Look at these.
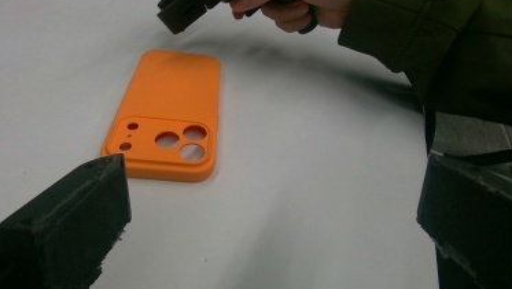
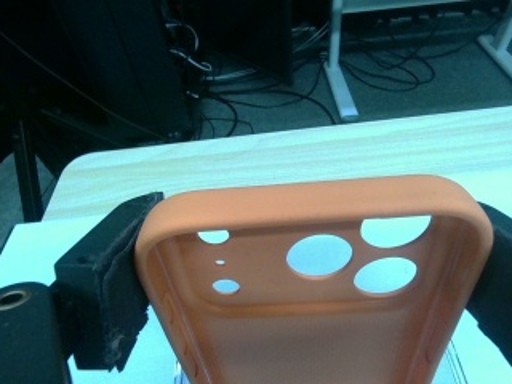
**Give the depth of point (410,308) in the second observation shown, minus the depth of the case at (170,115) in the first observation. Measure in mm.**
-137 millimetres.

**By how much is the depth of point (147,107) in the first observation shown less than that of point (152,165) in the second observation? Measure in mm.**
109 millimetres.

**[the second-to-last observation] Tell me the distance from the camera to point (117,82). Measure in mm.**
261 millimetres.

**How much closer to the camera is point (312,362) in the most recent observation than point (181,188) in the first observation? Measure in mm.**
87 millimetres.

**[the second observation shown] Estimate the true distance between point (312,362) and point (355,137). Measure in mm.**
259 millimetres.

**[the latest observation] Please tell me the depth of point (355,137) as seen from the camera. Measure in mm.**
332 millimetres.

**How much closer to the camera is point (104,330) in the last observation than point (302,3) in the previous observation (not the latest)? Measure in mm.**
206 millimetres.

